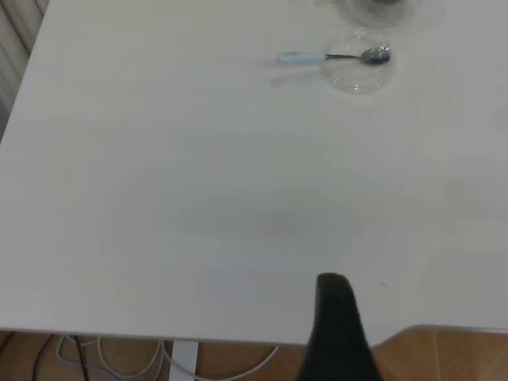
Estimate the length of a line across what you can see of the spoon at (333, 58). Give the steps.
Physical size ≈ 13.1 cm
Edge pixels: (279, 61), (390, 55)
Size in the image = √((390 − 279)² + (61 − 55)²) = 111 px
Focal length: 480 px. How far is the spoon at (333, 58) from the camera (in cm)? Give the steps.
Distance from the camera = focal length × physical size ÷ size in the image = 480 × 13.1 ÷ 111 = 56.6 cm
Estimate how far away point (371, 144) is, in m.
0.530
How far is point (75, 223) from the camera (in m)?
0.490
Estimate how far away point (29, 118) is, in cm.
54.7
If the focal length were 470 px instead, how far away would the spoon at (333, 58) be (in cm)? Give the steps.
Distance from the camera = focal length × physical size ÷ size in the image = 470 × 13.1 ÷ 111 = 55.5 cm
